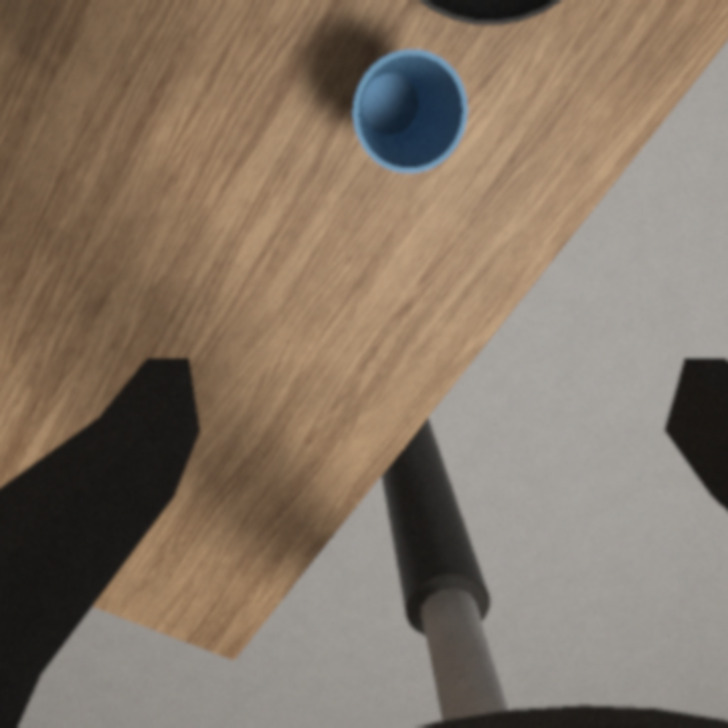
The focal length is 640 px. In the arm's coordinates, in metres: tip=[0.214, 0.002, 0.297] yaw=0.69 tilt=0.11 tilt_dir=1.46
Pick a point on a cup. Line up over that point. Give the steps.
Cup: pixel (409, 112)
Going straight down, the gripper lands at: (343, 157)
Offset right in the picture ≈ 0.048 m
Offset up in the picture ≈ 0.032 m
Picture right, in the arm's axes = (cos(yaw), sin(yaw)) = (cos(0.69), sin(0.69)) = (0.771, 0.637)
Picture up, in the arm's axes = (-sin(yaw), cos(yaw)) = (-0.637, 0.771)
Move = offset right × picture right + offset up × picture up = 0.048 × (0.771, 0.637) + 0.032 × (-0.637, 0.771) = (0.017, 0.055) m
New position = tip + move = (0.214, 0.002) + (0.017, 0.055) = (0.231, 0.057) m
Length of the move = √(0.017² + 0.055²) = 0.058 m
Lined up before the move (within 0.02 m)? 0.058 ≥ 0.02, so no
